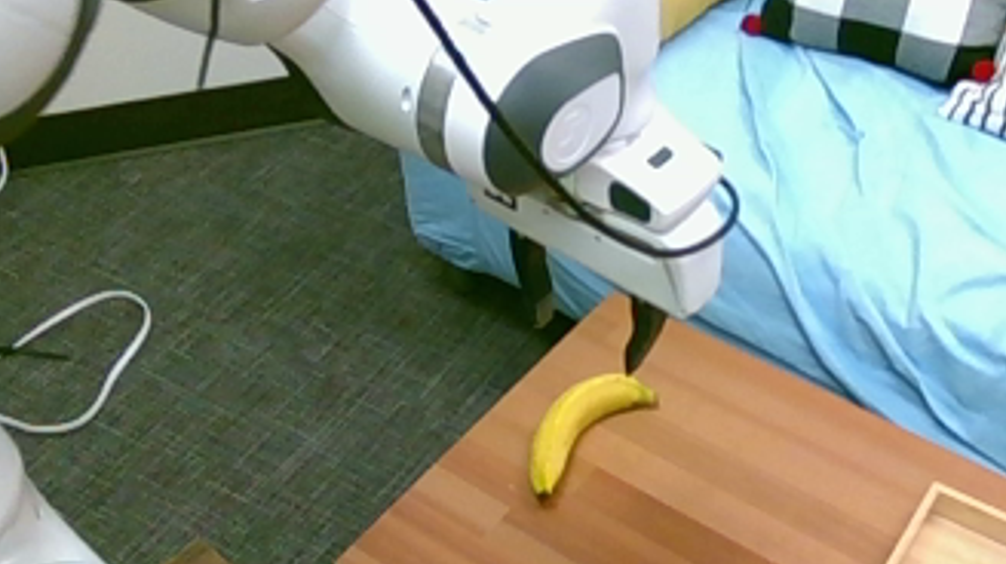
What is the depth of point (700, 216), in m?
0.799
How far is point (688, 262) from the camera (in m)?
0.797
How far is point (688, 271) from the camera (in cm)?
80.2
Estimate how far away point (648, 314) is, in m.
0.877
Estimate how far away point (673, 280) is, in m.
0.822
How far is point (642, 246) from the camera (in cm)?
82.4
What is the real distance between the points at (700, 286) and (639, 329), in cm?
8.7
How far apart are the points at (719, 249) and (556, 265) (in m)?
0.165
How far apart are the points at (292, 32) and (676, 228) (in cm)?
36.5
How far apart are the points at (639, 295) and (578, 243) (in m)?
0.056
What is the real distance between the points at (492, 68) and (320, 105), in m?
0.119
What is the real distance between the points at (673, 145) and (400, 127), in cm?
18.8
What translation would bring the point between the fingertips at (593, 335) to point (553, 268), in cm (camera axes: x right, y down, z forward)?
-3.0, -5.1, -1.7
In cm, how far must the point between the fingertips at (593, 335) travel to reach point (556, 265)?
6.2
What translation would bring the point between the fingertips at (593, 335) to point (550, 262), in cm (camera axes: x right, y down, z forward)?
-3.2, -5.5, -2.6
